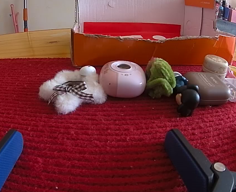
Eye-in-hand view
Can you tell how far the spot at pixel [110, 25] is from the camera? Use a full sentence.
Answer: The range from the camera to the spot at pixel [110, 25] is 37.9 centimetres.
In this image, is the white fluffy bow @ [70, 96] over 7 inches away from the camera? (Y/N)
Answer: N
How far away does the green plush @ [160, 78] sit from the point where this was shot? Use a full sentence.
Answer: From the lens, the green plush @ [160, 78] is about 15.4 centimetres away.
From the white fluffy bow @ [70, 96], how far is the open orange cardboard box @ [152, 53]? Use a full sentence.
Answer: As the crow flies, the white fluffy bow @ [70, 96] to the open orange cardboard box @ [152, 53] is 12.6 centimetres.
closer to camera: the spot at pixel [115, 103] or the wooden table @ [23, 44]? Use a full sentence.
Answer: The spot at pixel [115, 103] and the wooden table @ [23, 44] differ in depth, and the closer of them is the spot at pixel [115, 103].
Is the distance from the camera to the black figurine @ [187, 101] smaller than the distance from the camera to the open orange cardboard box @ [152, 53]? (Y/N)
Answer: Y
